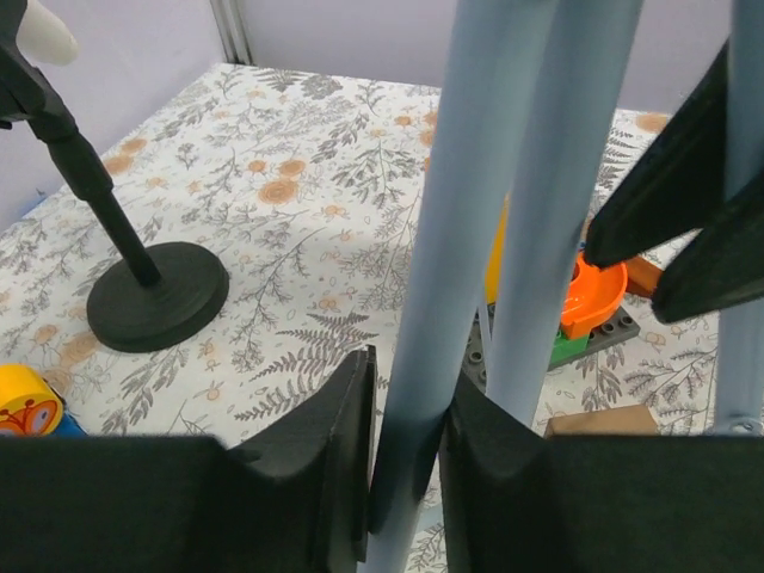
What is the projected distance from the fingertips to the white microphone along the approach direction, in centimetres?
23.2 cm.
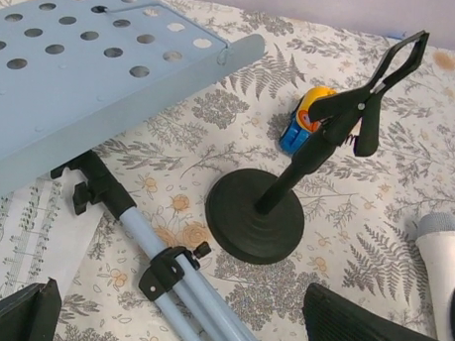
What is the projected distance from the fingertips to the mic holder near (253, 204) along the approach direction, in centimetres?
22.7 cm.
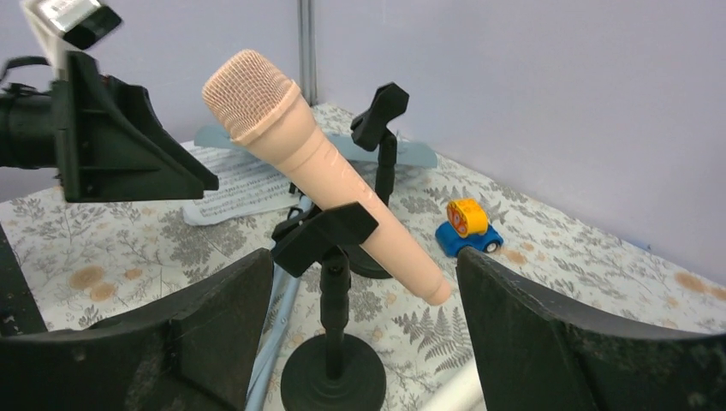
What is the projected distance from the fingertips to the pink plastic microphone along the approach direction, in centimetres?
8.3 cm.
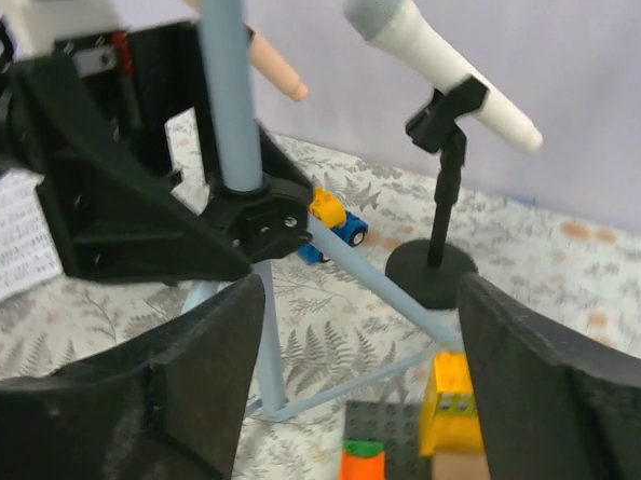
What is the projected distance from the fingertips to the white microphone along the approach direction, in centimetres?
26.0 cm.
